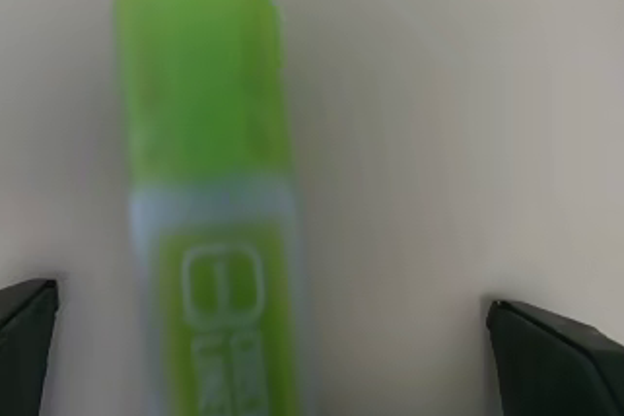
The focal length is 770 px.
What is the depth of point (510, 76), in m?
0.12
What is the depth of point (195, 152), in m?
0.11
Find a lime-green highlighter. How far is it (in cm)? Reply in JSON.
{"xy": [214, 226], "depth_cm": 10.9}
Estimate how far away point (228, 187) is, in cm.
10.9
